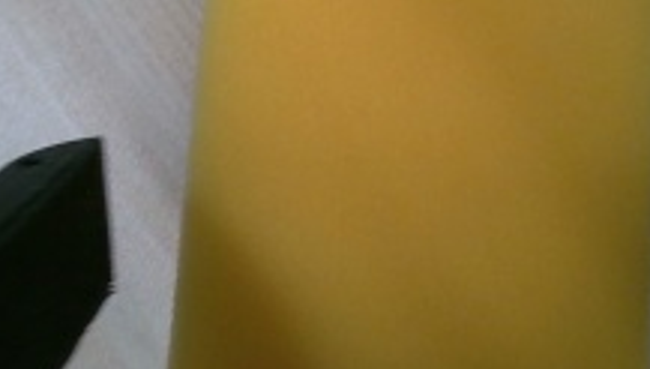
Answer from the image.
Q: Depth to pixel <292, 103>, please. Answer in a sentence.
A: I'd say 3.7 inches.
Q: Along the viewing direction, how far away is pixel <438, 76>? Answer in a sentence.
A: That's 3.7 inches.
Q: How far is pixel <525, 67> from me, looking through this camera? Answer in a sentence.
A: I'd say 3.6 inches.
Q: What's the camera depth reading for pixel <325, 310>? Tell me briefly.
A: Roughly 3.8 inches from the viewpoint.
Q: Where along the depth axis is the yellow sponge seen at <426, 163>, counting from the camera? Tell me briefly.
A: 3.7 inches or so.
Q: What is the Euclidean distance between the yellow sponge seen at <426, 163> and pixel <292, 103>? Tell me briefly.
A: Looks like 0.8 inches.
Q: Estimate the distance that separates pixel <603, 196> and pixel <525, 67>. Tell me briefly.
A: Approximately 0.9 inches.
